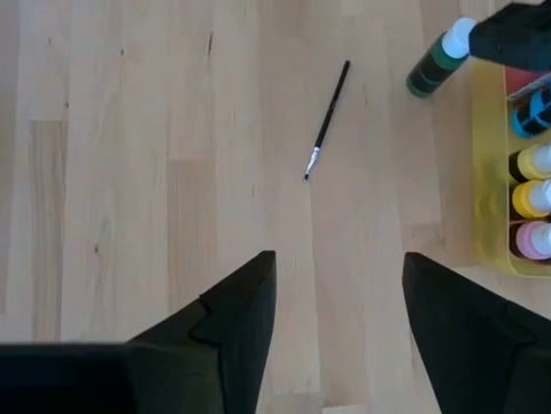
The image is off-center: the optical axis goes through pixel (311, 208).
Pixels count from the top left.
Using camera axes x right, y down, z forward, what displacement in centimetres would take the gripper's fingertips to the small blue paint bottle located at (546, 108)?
(21.6, -11.0, 24.3)
